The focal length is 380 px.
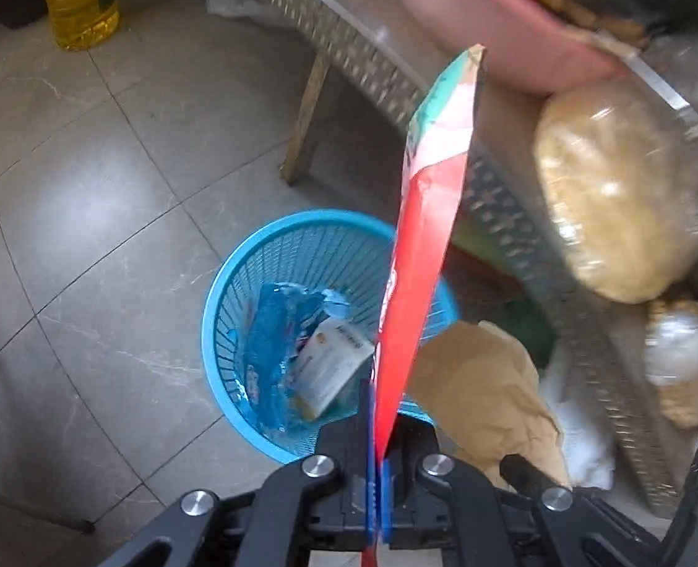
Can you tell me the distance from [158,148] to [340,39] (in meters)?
0.416

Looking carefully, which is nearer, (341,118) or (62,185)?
(62,185)

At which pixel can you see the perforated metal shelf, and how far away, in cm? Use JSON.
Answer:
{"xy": [319, 14], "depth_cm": 28.6}

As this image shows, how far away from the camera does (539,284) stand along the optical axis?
0.982 feet

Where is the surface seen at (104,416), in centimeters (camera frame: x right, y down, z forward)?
(-35.5, 18.5, 44.3)

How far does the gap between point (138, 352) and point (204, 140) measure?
1.185 ft

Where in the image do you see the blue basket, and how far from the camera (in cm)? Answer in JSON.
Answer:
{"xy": [270, 268], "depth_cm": 38.9}

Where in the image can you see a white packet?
(331, 366)

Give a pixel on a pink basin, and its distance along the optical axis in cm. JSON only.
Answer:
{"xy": [468, 14], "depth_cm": 23.2}

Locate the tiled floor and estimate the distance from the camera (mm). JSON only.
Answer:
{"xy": [78, 181], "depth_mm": 508}

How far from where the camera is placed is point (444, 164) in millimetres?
70

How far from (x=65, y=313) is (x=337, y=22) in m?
0.529

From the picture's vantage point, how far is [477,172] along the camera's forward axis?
0.285 meters

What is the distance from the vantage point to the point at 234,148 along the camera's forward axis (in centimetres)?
60.1

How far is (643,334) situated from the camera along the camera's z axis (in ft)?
0.869

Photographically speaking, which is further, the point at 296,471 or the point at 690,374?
the point at 690,374

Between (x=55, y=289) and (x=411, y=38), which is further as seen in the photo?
(x=55, y=289)

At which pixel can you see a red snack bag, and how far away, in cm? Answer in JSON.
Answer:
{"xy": [418, 280], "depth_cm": 7.4}

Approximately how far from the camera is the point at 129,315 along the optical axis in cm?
49.1

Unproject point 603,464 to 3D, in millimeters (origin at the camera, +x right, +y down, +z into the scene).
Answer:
(335, 239, 381)

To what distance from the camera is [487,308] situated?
65.0 cm

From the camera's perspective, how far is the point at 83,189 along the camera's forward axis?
50.9cm

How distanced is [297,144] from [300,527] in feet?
1.726
